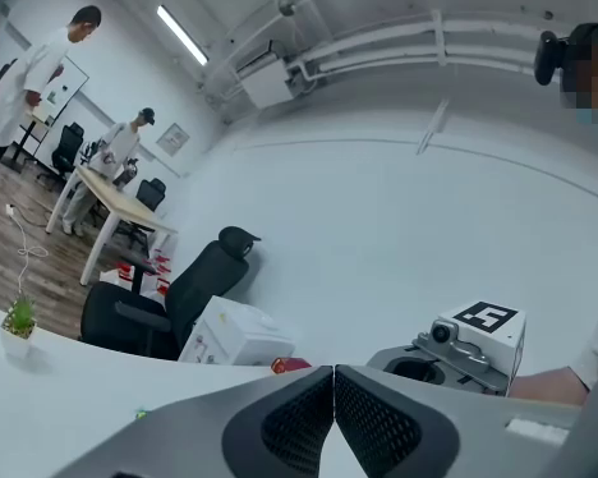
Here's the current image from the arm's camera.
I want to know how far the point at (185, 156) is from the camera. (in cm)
392.8 cm from the camera.
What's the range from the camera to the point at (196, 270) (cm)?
Somewhere near 116.6 cm.
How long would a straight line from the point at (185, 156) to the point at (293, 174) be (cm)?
Somewhere around 360.4 cm.
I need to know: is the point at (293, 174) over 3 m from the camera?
no
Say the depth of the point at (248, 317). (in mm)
748 mm or so.
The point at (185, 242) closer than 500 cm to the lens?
yes
